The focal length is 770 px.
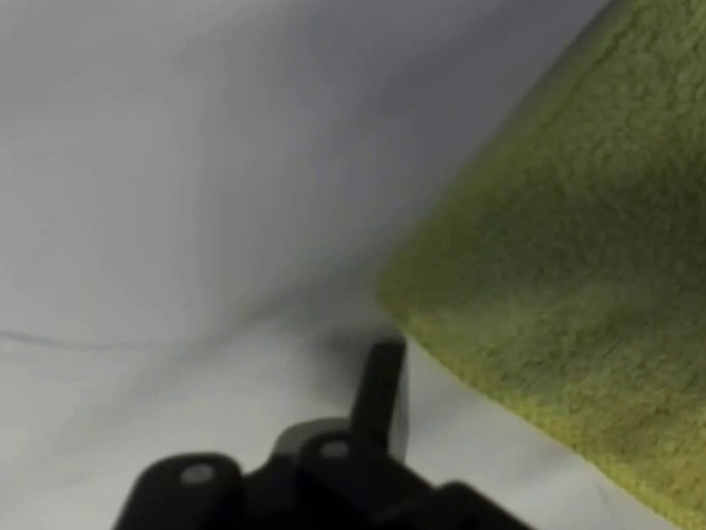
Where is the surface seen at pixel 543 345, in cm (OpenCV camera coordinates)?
(3.9, 1.7, 15.4)

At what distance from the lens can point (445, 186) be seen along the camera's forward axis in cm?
14.6

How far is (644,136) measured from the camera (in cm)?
13.8

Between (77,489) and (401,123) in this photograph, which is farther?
(77,489)

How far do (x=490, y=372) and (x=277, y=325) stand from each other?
0.04m

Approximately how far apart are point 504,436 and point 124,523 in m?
0.09

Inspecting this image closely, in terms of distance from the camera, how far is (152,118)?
0.15m

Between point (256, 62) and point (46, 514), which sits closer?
point (256, 62)

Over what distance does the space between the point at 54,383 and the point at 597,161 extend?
0.12 metres

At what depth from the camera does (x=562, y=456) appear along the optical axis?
0.16 m

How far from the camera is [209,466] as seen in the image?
0.11m

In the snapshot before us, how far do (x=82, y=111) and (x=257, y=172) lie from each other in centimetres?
3.2

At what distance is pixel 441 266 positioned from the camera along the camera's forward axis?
0.497 feet

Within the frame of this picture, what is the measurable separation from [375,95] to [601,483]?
0.10 m

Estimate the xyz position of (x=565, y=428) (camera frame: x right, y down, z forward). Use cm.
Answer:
(4.5, 3.5, 16.0)

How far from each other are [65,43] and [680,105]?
0.362ft

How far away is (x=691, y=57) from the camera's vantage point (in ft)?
0.43

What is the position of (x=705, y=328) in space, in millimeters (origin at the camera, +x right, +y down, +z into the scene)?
(72, 13, 149)

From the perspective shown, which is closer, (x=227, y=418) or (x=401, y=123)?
(x=401, y=123)

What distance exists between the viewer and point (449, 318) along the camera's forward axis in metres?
0.15

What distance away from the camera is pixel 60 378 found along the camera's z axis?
0.17 m
